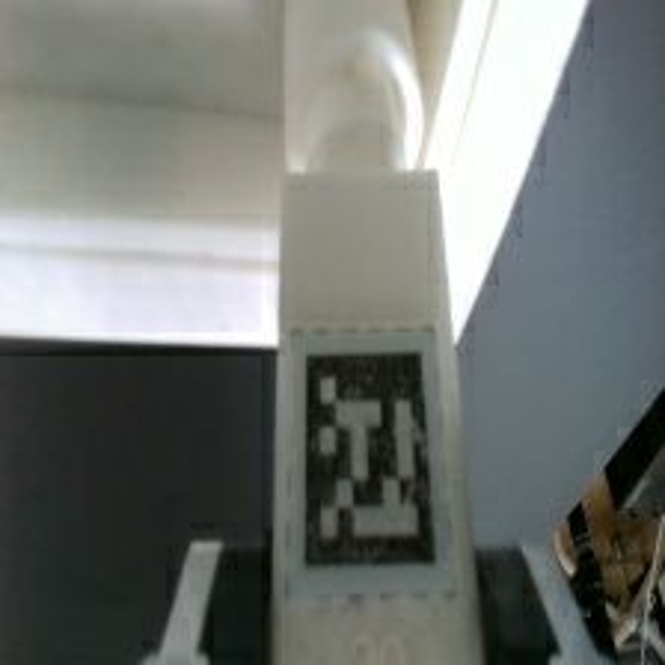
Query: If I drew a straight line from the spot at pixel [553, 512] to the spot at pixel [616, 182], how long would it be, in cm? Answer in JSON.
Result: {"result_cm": 17.0}
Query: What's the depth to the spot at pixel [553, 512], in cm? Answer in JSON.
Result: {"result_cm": 30.5}
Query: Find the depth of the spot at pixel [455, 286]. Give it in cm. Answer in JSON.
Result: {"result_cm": 14.2}
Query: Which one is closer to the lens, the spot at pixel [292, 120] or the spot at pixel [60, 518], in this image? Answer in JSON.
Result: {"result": "spot at pixel [292, 120]"}
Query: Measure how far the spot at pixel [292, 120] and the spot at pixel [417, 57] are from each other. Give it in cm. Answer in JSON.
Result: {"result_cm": 4.6}
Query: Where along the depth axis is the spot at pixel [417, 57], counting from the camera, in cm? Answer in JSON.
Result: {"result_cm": 12.5}
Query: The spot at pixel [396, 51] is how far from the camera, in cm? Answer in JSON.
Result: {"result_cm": 9.2}
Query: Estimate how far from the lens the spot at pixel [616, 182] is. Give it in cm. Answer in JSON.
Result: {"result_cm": 17.1}
